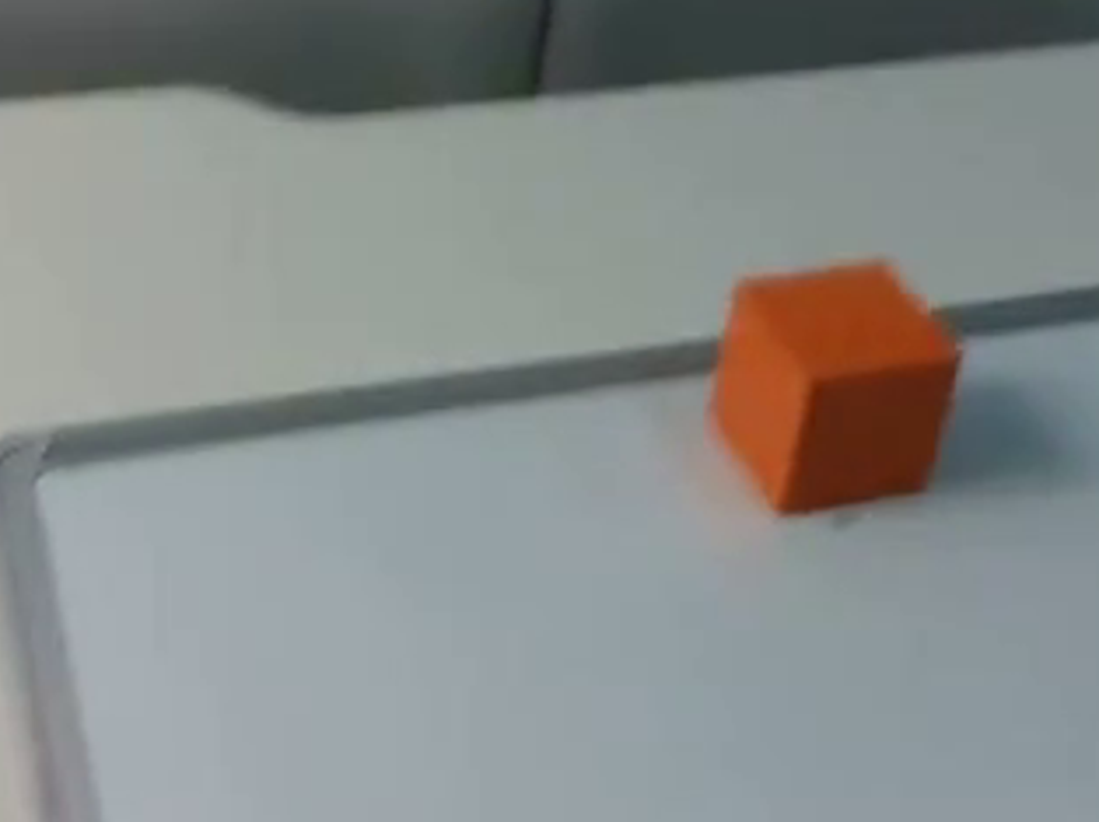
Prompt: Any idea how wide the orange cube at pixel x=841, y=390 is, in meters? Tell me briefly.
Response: The true width of the orange cube at pixel x=841, y=390 is 0.070 m.

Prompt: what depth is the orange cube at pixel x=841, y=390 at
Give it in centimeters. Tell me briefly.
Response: Looking through the camera, the orange cube at pixel x=841, y=390 is about 59.6 cm away.

